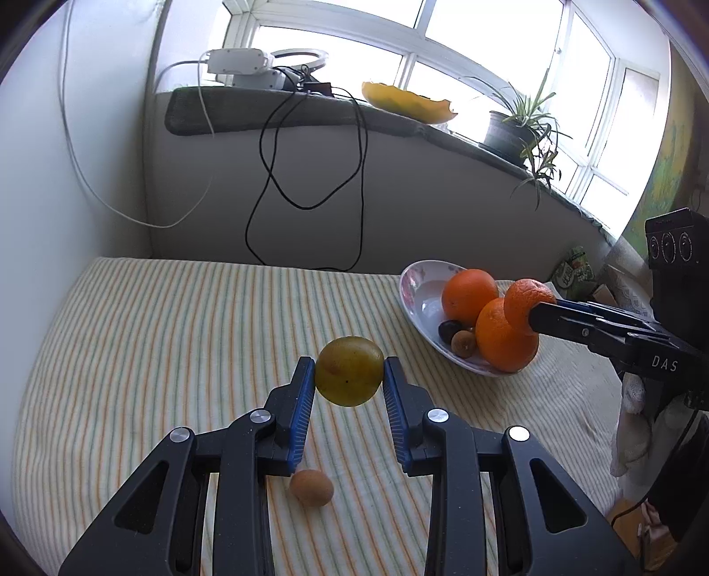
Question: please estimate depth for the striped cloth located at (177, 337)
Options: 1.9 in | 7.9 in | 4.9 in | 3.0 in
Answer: 7.9 in

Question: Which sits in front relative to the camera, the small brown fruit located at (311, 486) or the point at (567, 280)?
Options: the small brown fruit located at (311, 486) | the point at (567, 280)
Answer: the small brown fruit located at (311, 486)

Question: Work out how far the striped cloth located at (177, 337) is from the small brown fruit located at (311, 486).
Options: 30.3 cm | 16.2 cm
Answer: 16.2 cm

